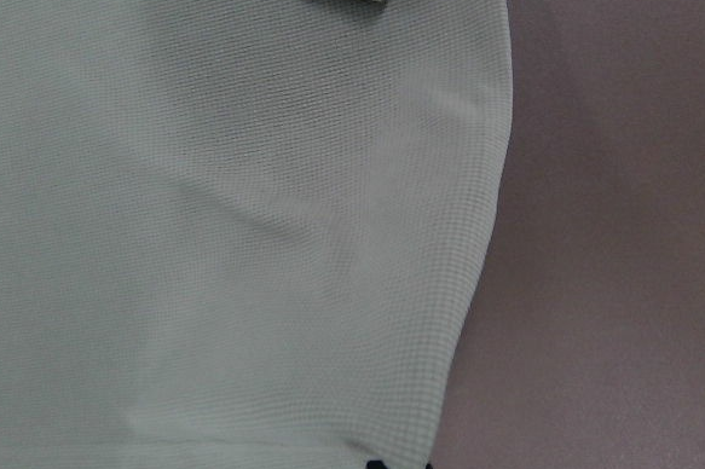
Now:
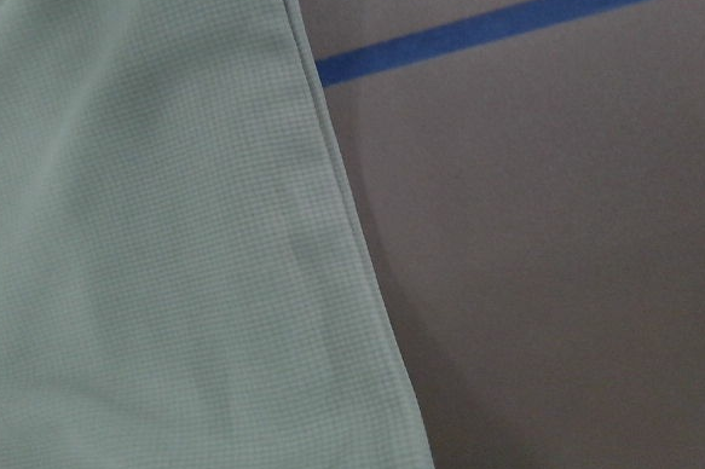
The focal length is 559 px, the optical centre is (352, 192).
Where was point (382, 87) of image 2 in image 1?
out of view
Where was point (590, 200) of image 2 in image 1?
out of view
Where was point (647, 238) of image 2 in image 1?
out of view
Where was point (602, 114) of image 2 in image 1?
out of view
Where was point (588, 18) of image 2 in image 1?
out of view
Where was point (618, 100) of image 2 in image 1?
out of view
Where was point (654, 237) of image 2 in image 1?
out of view
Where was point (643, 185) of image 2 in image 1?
out of view
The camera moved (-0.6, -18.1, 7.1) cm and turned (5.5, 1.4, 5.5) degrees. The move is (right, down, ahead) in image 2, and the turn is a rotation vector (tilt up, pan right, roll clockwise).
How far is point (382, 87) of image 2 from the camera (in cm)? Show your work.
In image 1: out of view, so can't triangulate
Depth ≈ 18.9 cm
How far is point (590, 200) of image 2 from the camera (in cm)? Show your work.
In image 1: out of view, so can't triangulate
Depth ≈ 17.7 cm
